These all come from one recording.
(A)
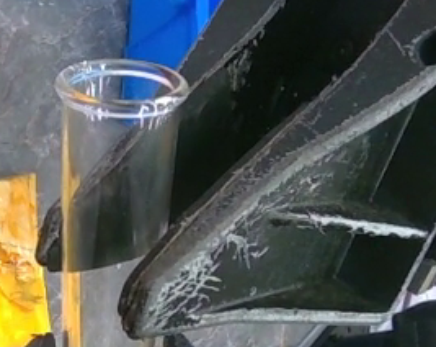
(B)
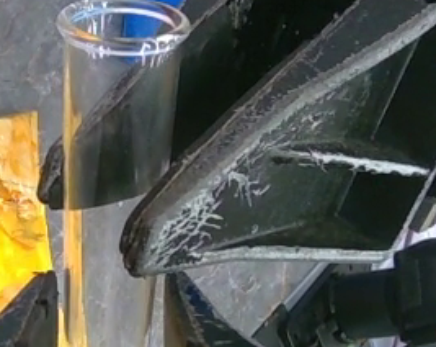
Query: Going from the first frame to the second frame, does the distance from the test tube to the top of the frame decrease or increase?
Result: decrease
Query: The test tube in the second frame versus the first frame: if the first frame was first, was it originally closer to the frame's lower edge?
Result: yes
